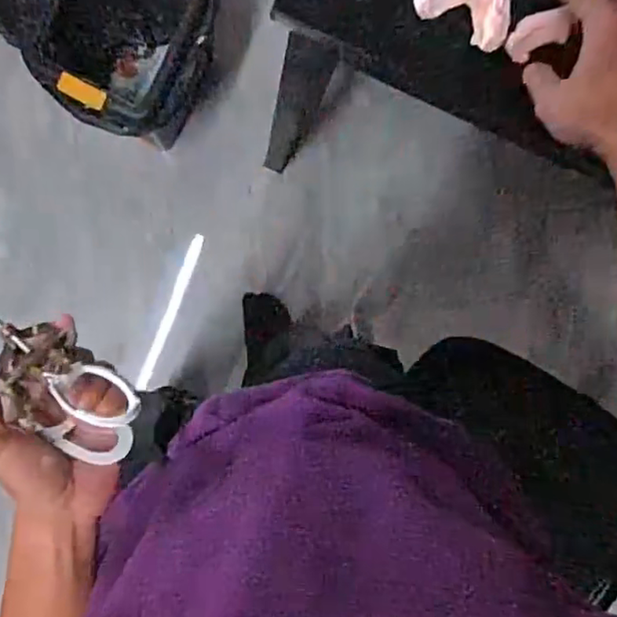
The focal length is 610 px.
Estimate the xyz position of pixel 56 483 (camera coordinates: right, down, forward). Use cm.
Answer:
(-16.7, 11.5, 37.5)

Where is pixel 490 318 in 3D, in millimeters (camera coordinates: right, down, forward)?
(375, 27, 1327)

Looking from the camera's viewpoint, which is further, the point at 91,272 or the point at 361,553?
the point at 91,272

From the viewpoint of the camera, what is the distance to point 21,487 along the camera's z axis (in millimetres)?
366

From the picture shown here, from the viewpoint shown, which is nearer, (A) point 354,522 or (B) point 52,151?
(A) point 354,522

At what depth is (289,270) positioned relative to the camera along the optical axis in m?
1.33

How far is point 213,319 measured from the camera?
4.326ft

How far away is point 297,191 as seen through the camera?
4.312ft

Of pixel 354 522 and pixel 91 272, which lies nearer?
pixel 354 522

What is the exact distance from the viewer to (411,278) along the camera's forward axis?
1362mm

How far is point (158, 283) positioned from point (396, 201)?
0.55 meters

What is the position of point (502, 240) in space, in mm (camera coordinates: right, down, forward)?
(391, -132, 1317)

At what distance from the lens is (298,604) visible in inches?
12.44

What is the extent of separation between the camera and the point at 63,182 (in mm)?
1323

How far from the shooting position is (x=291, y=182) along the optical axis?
1.31 metres

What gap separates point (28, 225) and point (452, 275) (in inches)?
36.69

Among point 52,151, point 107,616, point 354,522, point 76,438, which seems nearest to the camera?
point 107,616

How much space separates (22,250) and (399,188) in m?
0.84

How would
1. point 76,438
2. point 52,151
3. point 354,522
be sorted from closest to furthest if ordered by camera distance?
point 354,522, point 76,438, point 52,151

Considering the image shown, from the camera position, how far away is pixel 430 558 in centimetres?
33.6

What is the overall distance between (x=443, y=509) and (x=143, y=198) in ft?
3.69

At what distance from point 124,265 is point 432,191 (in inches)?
26.97

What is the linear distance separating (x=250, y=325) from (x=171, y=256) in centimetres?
23.3
